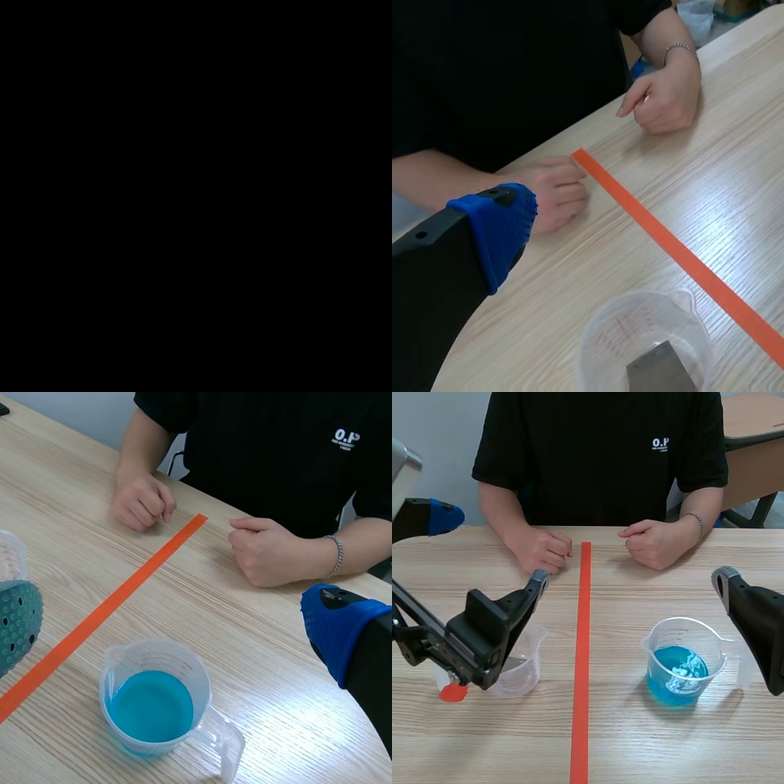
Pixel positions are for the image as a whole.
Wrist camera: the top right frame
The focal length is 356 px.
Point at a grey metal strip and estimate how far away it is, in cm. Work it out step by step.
Pixel: (661, 370)
Edge pixels: (626, 366), (683, 366)
Size in the image = 683 − 626 = 57 px
Real size ≈ 4.9 cm
Depth = focal length × real size ÷ size in the image = 356 × 4.9 ÷ 57 = 30.6 cm
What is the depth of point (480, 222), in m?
0.088
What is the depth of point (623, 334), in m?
0.290
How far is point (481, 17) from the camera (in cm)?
45.8
